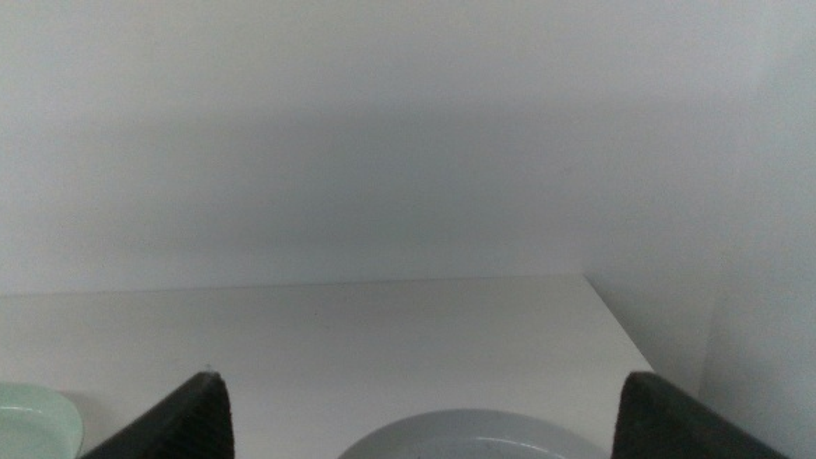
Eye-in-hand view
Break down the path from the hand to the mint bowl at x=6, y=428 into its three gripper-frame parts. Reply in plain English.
About 0.270 m to the left, 0.191 m down and 0.264 m forward.

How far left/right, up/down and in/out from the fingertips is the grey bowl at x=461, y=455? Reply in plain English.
0.039 m to the right, 0.183 m down and 0.230 m forward from the fingertips.

